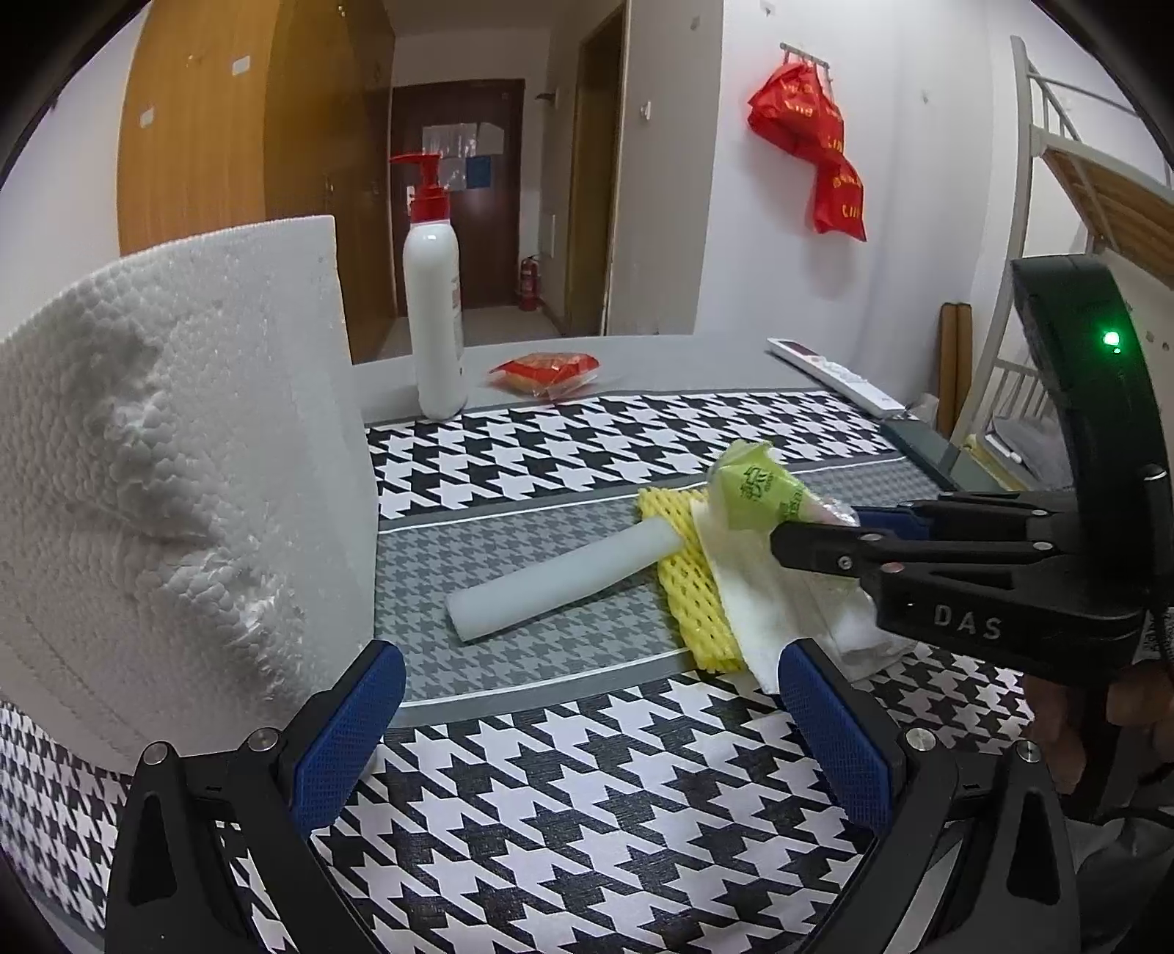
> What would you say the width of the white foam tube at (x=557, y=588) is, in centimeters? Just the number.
2.2
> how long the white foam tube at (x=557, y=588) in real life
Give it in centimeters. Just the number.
10.8
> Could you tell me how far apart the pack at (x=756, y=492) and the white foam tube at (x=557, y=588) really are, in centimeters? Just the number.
9.2
